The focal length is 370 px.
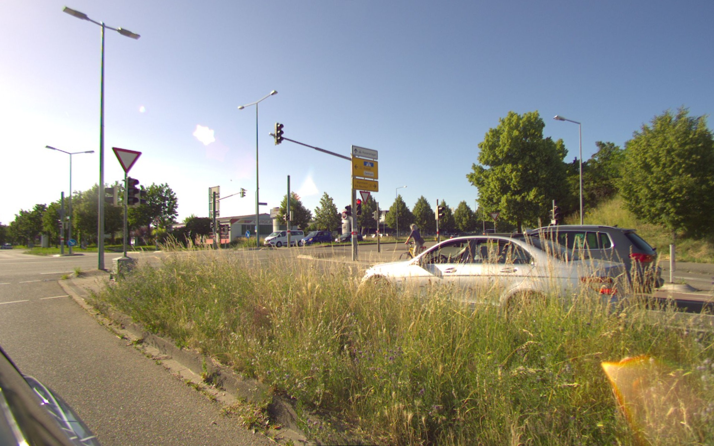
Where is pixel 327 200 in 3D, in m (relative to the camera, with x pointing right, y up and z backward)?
(-4.44, 3.86, -68.10)

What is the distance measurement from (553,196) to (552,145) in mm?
6020

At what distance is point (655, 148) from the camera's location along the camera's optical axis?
18832 millimetres

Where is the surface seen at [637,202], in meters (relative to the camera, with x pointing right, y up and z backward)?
(15.80, 1.07, -20.46)

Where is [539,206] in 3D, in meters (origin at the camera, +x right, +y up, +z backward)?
(16.21, 1.24, -32.07)

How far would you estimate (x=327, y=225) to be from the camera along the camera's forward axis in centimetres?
6740

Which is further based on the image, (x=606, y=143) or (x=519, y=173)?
(x=606, y=143)

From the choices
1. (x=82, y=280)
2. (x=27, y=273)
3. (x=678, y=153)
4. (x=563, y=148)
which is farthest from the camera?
(x=563, y=148)

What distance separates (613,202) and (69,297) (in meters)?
33.3

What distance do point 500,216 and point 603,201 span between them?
7878mm

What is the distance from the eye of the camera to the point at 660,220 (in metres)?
19.4

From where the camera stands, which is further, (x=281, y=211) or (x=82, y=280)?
(x=281, y=211)

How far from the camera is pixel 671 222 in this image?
18.3m

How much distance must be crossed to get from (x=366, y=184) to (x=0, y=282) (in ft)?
48.6

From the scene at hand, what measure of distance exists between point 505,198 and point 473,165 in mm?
7220

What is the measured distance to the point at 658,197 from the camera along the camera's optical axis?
18462 millimetres

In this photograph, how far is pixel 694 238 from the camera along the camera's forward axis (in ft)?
63.2

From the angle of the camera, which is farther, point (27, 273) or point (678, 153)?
point (678, 153)

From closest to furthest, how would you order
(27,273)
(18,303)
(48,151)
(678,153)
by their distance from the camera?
(18,303) < (27,273) < (678,153) < (48,151)

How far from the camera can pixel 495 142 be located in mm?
36022

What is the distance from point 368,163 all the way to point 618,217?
18704mm

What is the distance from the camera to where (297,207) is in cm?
6002

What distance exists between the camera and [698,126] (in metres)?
19.2
